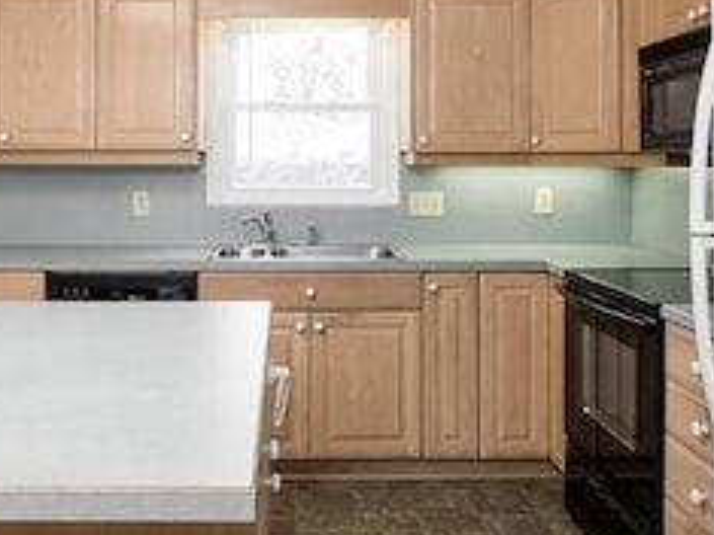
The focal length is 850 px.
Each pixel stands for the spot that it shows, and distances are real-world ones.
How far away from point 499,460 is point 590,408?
75 centimetres

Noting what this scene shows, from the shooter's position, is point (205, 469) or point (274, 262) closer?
point (205, 469)

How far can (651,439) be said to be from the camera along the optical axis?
2.46 meters

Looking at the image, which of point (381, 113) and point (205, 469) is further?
point (381, 113)

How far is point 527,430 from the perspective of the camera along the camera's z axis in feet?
11.6

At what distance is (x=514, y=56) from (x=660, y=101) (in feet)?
2.95

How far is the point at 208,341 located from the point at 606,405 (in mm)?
1562

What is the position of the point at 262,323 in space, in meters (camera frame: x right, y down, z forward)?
(-0.23, 0.13, 1.98)

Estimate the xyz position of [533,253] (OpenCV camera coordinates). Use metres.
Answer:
(0.76, -0.07, 3.80)

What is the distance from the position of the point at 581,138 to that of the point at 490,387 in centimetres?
109

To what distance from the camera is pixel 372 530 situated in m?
3.05

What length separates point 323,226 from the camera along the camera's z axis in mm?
3929

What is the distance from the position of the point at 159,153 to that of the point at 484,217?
1507mm

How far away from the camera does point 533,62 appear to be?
12.0ft

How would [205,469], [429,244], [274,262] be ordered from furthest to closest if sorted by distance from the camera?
[429,244], [274,262], [205,469]

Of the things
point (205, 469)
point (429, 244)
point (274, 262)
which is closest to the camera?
point (205, 469)

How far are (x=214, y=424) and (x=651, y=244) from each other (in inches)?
118

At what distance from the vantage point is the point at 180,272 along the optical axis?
3.35 metres

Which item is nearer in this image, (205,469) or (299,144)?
(205,469)

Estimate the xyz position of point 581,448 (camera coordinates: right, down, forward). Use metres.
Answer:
(0.77, 0.62, 3.06)

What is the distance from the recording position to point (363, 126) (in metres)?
3.97

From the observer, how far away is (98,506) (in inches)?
35.6

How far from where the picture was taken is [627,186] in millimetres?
3978
